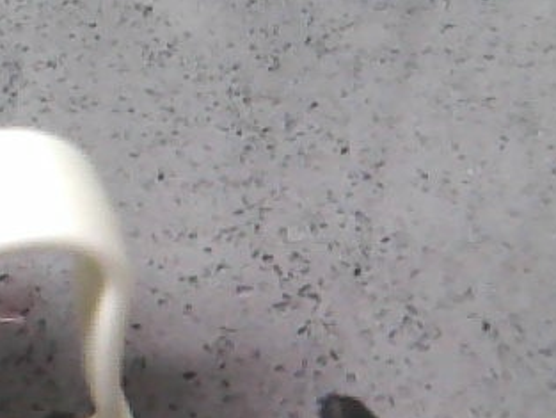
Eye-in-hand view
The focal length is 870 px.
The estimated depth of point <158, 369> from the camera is 17.7 cm.
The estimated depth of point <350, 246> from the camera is 20.5 cm.
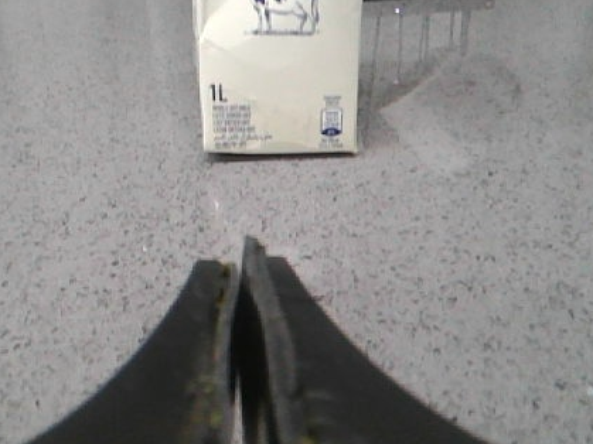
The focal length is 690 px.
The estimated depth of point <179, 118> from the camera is 37.9 cm.
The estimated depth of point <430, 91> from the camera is 40.2 cm.
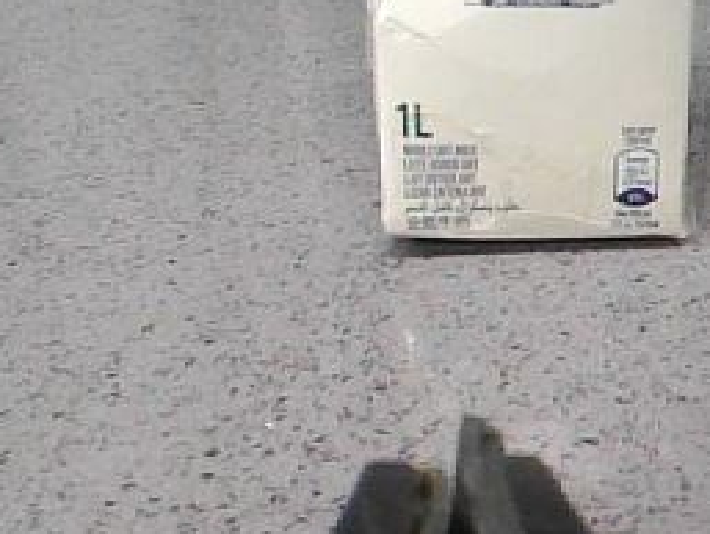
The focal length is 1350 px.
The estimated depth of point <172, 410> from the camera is 28.1 cm.
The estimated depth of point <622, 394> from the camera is 27.1 cm.
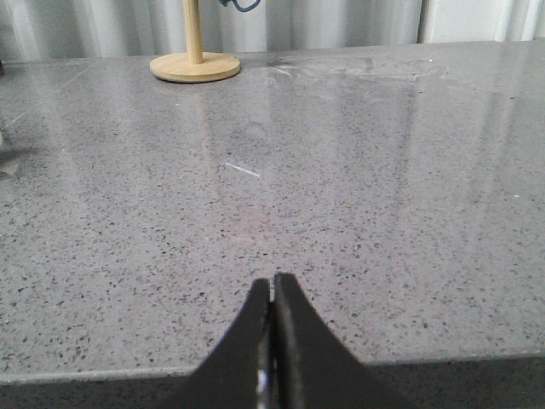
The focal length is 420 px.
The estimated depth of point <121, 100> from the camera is 50.2 cm.
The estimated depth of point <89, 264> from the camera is 23.9 cm.
